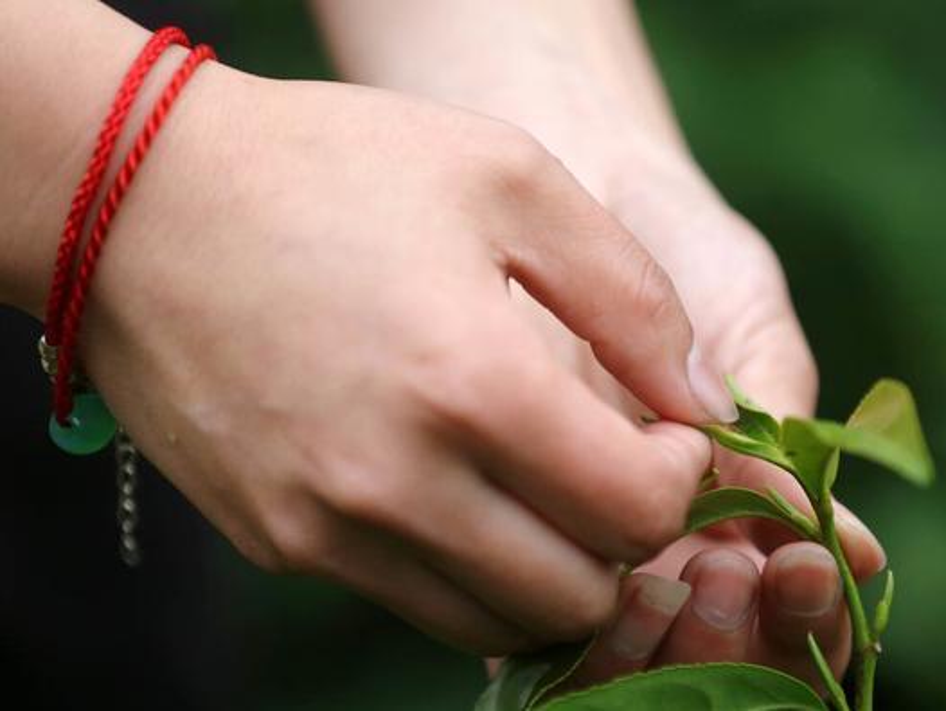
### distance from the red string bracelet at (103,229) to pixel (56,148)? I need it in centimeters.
2 cm

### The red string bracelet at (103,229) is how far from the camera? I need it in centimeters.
49 cm

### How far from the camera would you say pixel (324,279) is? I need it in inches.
19 in

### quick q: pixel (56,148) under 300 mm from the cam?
no

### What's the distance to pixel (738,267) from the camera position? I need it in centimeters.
64 cm

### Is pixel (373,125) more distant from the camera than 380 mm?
yes

